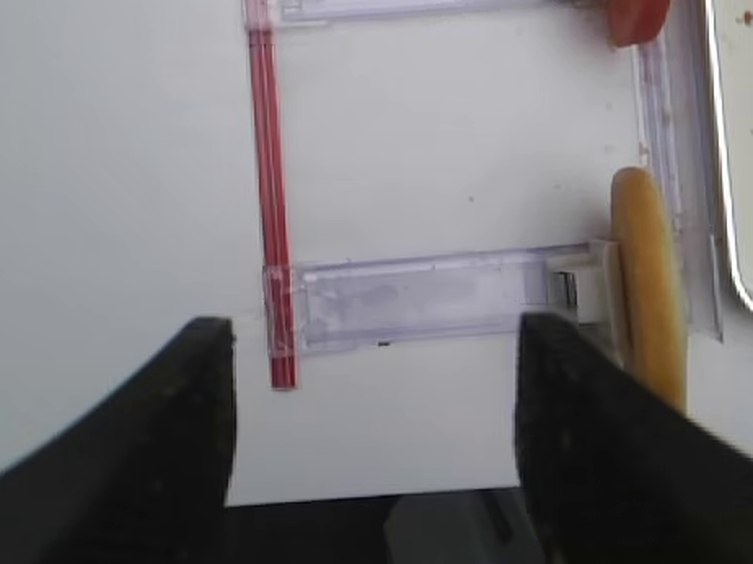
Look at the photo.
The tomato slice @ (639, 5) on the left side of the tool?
No
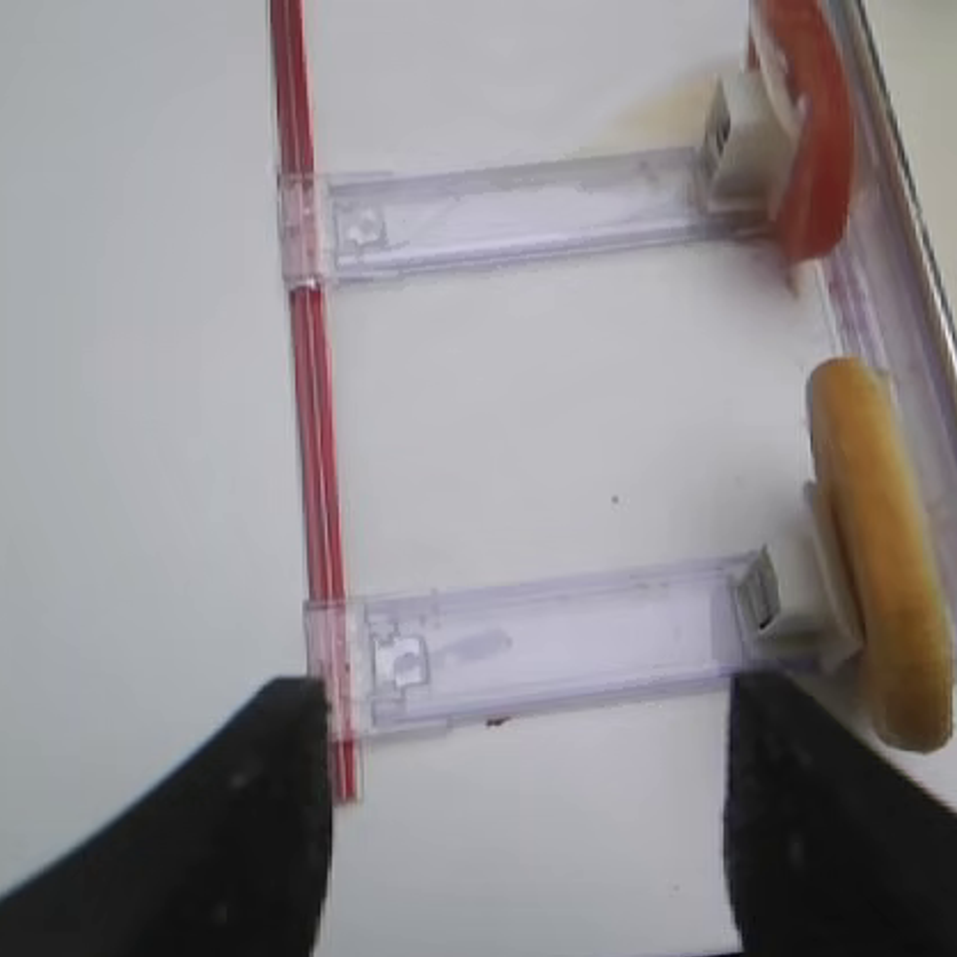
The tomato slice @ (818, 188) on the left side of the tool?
No
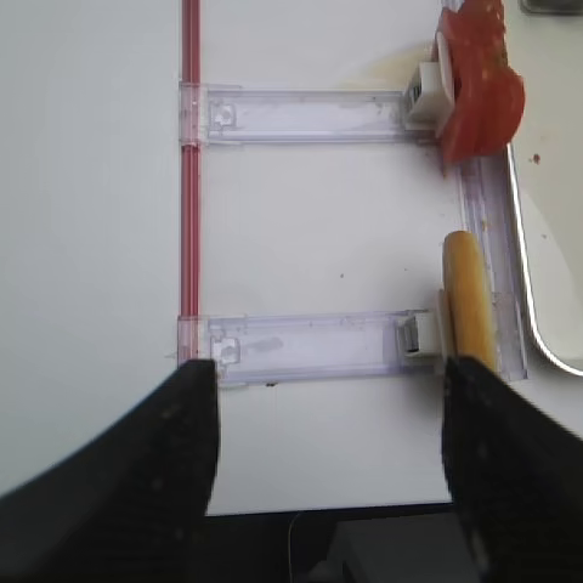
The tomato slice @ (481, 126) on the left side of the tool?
No
